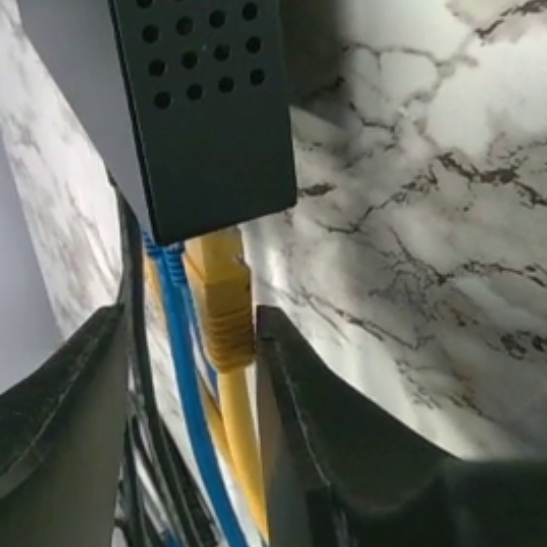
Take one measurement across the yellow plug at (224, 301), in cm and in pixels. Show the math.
True size: about 1.0 cm
Opposite edges: (196, 308), (251, 295)
Size in pixels = sqrt((251 - 196)^2 + (308 - 295)^2) = 57 px
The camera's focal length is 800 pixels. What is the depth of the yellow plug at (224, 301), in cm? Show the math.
Depth = focal length * true size / size in pixels = 800 * 1.0 / 57 = 14.0 cm
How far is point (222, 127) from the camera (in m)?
0.120
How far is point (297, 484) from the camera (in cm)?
7.1
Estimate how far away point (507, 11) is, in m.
0.097
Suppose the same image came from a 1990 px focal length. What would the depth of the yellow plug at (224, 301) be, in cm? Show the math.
Depth = focal length * true size / size in pixels = 1990 * 1.0 / 57 = 34.9 cm
